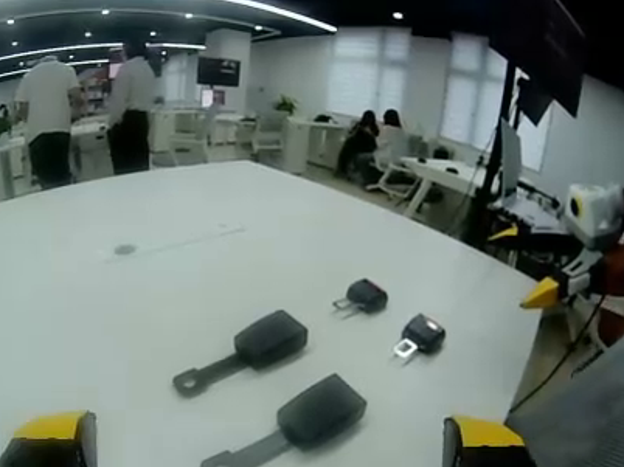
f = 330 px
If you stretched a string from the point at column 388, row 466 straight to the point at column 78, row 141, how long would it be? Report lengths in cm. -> ~348 cm
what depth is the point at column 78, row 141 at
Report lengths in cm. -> ~254 cm
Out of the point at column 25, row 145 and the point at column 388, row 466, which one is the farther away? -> The point at column 25, row 145
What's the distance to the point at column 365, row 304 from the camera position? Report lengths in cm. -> ~45 cm
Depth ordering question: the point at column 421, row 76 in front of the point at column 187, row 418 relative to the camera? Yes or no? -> No
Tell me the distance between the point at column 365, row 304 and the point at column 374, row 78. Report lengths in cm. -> ~530 cm
